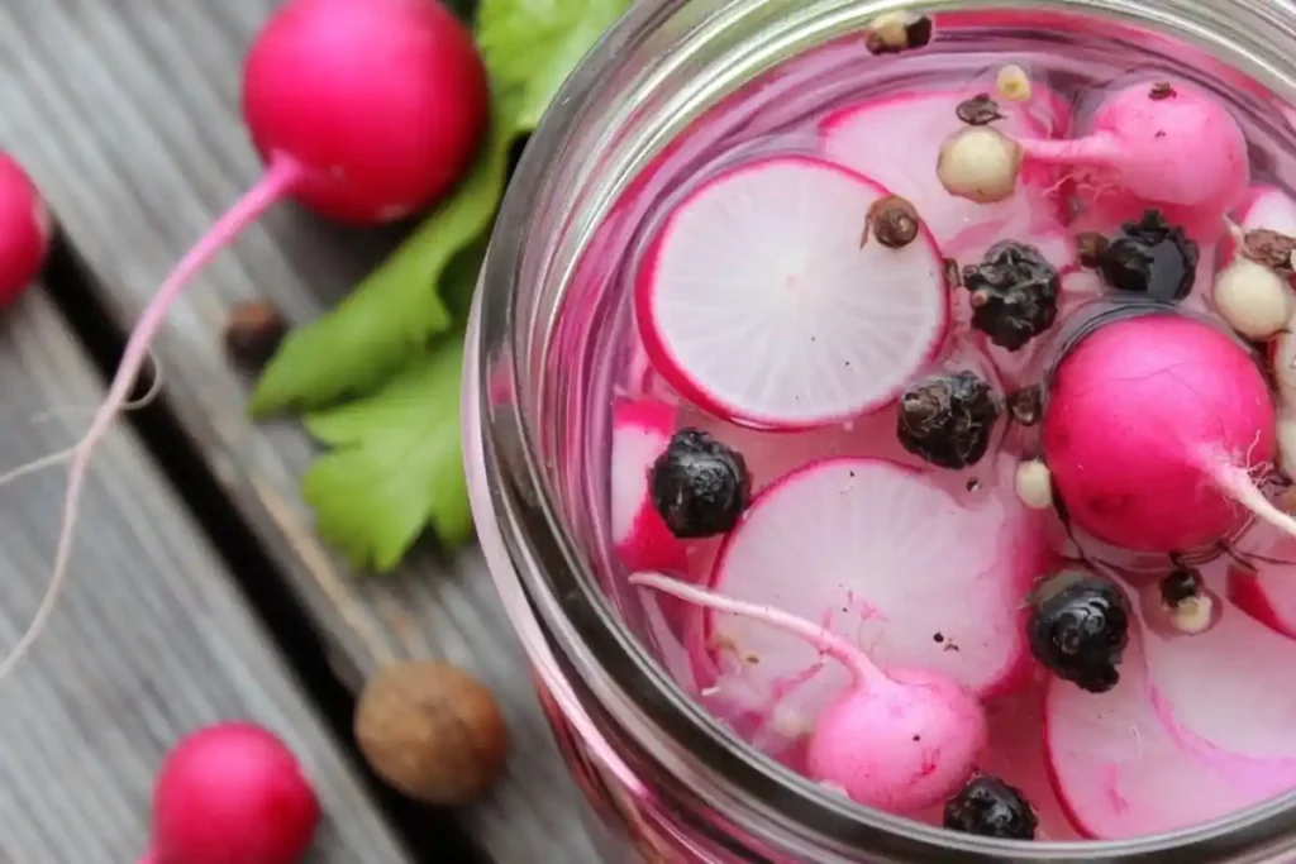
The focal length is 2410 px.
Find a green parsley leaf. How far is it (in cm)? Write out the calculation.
Position in the image: (386, 304)
Edge pixels: (267, 415), (510, 132)
Size in the image = sqrt((510 - 267)**2 + (415 - 132)**2) = 373 px
Actual size ~ 2.6 cm
Depth = focal length * actual size / size in the image = 2410 * 2.6 / 373 = 16.8 cm
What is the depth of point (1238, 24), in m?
0.137
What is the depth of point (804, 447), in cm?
12.9
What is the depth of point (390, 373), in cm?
17.1
